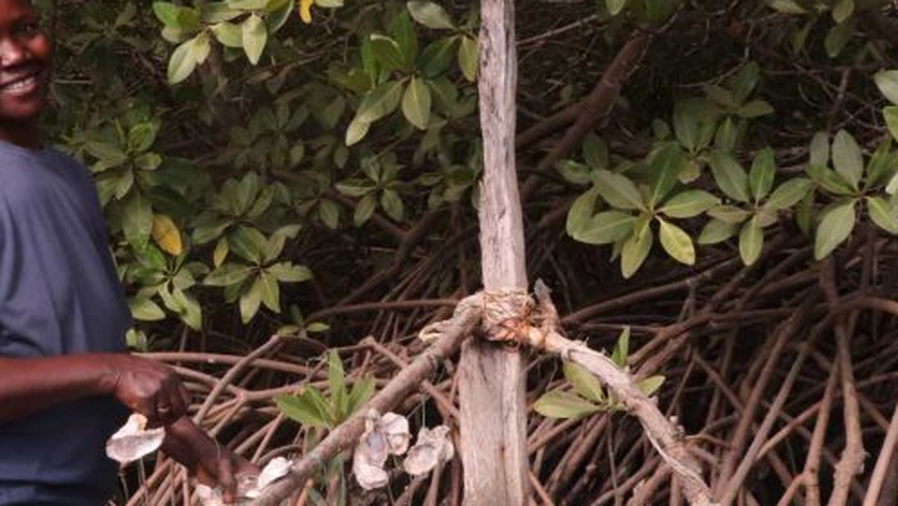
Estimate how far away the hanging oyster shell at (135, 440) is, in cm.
180.8
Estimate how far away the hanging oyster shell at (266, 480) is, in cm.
188.5
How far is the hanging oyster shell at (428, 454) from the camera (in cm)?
195.3
